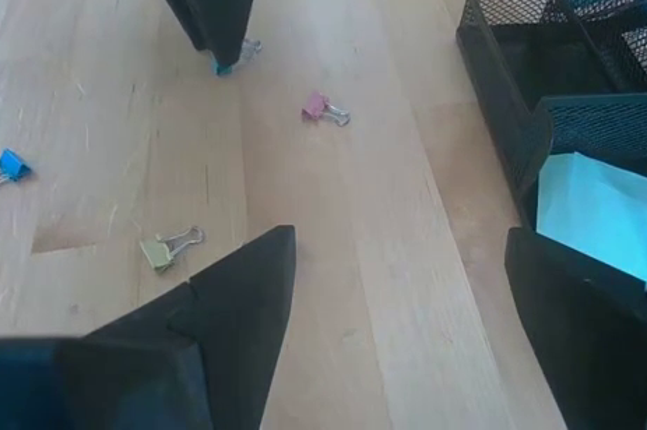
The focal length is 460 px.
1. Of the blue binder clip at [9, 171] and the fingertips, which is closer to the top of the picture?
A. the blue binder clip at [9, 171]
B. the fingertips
A
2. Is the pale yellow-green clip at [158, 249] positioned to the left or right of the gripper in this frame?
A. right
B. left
B
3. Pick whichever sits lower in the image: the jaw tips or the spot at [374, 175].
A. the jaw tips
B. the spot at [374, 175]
A
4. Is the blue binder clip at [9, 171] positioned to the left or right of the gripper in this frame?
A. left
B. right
A
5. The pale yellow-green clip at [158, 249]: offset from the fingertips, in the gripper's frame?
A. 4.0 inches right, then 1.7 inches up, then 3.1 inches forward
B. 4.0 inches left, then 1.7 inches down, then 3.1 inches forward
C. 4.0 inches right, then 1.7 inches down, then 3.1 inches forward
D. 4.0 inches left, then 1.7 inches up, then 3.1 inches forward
B
